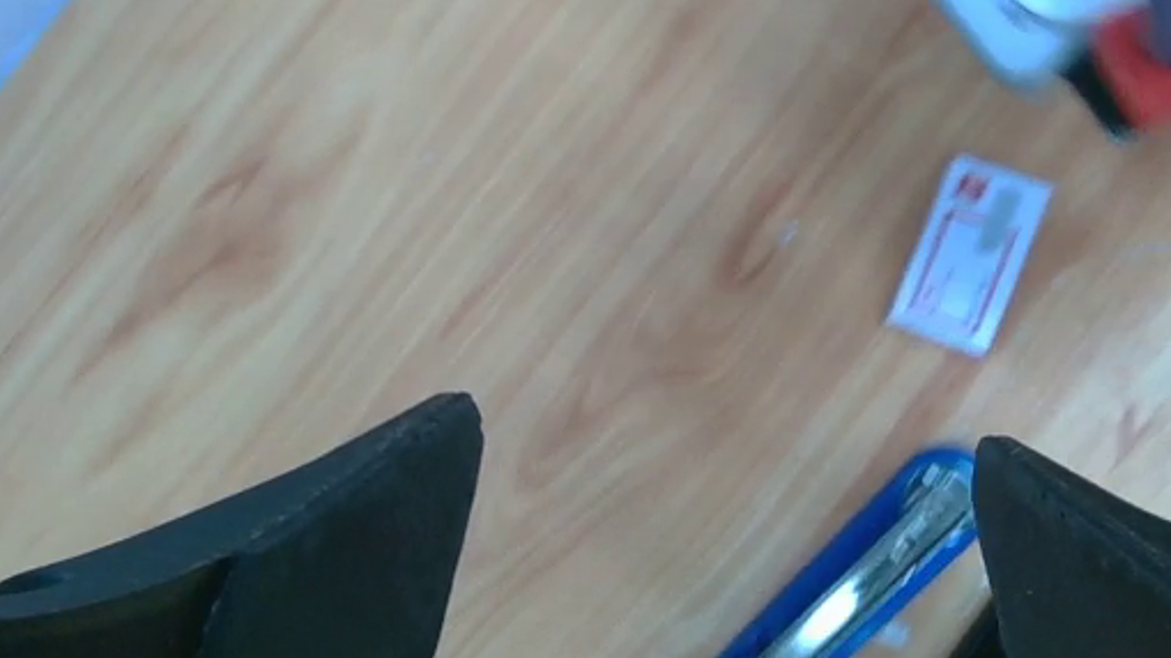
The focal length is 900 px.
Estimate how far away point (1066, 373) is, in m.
0.34
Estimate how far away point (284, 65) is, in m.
0.41
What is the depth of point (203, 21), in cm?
41.8
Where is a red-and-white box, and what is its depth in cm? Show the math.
Position in the image: (990, 210)
Opposite edges: (935, 342), (1004, 169)
Size in pixels = √((1004 − 935)² + (342 − 169)²) = 186 px
Actual size ≈ 7.1 cm
Depth = focal length × actual size ÷ size in pixels = 900 × 7.1 ÷ 186 = 34.4 cm
